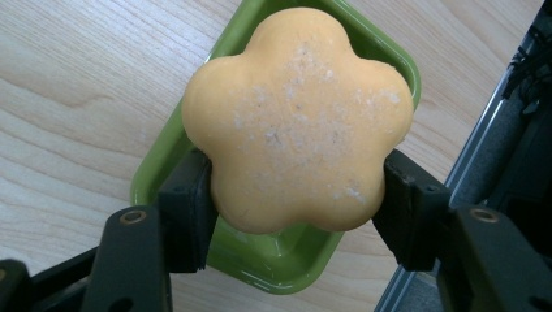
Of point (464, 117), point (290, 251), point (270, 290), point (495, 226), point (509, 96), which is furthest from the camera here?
point (509, 96)

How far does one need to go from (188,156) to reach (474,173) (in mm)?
1167

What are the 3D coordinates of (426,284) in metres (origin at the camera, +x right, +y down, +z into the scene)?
(0.540, 0.461, 1.006)

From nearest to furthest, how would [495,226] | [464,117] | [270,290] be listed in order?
1. [495,226]
2. [270,290]
3. [464,117]

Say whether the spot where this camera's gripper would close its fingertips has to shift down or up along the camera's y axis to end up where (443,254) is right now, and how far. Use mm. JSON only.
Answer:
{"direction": "down", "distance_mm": 18}

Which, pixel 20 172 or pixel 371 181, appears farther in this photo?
pixel 20 172

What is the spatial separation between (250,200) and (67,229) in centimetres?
11.8

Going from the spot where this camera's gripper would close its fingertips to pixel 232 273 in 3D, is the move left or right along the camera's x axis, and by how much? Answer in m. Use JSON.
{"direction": "left", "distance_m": 0.028}

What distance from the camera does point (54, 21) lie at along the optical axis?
13.0cm

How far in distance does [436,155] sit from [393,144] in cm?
12.9

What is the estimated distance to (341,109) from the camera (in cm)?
7.0

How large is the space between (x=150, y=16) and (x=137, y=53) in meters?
0.02

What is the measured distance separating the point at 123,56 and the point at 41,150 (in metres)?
0.06

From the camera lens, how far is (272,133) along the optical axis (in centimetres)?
6.9

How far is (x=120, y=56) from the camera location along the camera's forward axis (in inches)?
5.40

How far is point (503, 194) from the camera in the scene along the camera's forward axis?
89.9cm

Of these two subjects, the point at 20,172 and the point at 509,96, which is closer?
the point at 20,172

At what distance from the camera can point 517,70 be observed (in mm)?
1008

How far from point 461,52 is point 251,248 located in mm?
179

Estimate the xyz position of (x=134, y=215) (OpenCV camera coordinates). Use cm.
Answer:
(-3.4, 1.4, 6.7)

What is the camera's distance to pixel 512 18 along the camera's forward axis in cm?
18.8

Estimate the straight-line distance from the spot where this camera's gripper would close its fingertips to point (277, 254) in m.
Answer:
0.06

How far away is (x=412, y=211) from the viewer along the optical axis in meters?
0.07

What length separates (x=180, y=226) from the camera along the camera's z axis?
0.07m

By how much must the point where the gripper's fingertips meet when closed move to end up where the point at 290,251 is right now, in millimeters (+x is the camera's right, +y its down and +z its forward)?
(-1, 44, 36)

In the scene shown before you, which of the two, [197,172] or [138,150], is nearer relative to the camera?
[197,172]

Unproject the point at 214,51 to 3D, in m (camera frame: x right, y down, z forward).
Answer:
(-0.024, -0.041, 0.111)
